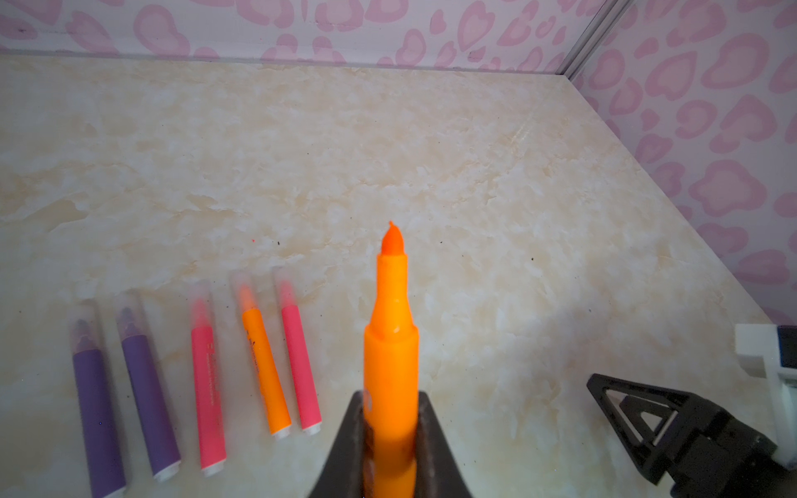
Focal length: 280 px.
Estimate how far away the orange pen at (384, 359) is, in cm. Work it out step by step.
Actual span ~ 1.4 cm
Endpoints: (364, 359), (418, 360)
Apparent span = sqrt((418 - 364)**2 + (360 - 359)**2) = 54 px
Depth = focal length * actual span / apparent span = 280 * 1.4 / 54 = 7.3 cm
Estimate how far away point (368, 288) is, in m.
0.29
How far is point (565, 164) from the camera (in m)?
0.47
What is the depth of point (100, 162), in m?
0.28
